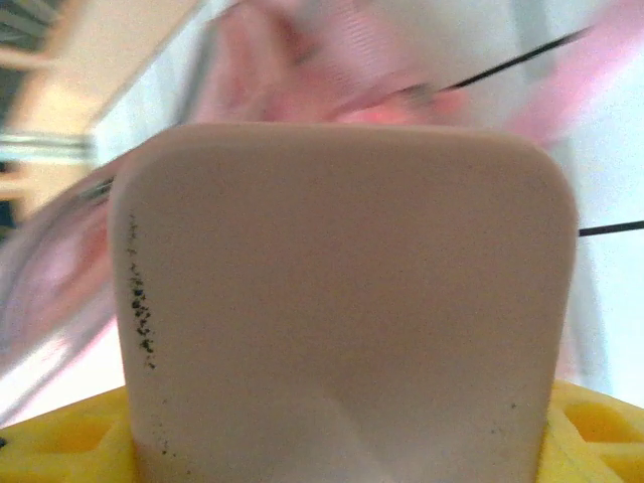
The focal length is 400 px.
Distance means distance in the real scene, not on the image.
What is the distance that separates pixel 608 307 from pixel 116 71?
1.945 feet

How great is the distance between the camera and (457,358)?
0.200ft

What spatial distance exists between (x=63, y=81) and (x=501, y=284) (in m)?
0.640

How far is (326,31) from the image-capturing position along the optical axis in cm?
30.8

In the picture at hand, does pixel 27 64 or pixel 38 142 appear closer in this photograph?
pixel 27 64

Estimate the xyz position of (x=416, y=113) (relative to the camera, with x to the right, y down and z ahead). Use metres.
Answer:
(0.063, -0.088, 0.263)

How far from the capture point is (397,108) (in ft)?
0.893

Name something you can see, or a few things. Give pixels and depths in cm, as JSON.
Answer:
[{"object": "pale block", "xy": [342, 303], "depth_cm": 5.9}]

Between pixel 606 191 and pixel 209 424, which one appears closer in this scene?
pixel 209 424

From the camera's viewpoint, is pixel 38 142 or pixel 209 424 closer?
pixel 209 424

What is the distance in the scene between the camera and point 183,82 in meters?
0.460

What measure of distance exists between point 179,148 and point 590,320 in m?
0.229

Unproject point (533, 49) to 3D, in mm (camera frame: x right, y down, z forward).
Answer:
(114, -106, 212)

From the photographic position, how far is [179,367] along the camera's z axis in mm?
60

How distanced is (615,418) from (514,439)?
0.74 inches

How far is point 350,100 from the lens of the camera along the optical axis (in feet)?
0.980

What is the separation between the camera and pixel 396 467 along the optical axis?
65 mm

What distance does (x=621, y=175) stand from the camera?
0.192 meters
